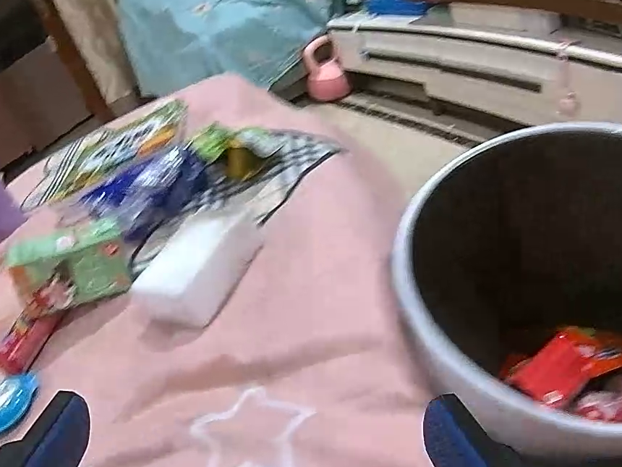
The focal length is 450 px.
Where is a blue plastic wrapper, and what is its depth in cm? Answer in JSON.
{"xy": [149, 191], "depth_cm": 34.2}
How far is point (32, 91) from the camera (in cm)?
320.8
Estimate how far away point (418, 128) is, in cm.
128.0
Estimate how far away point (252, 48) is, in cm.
150.3
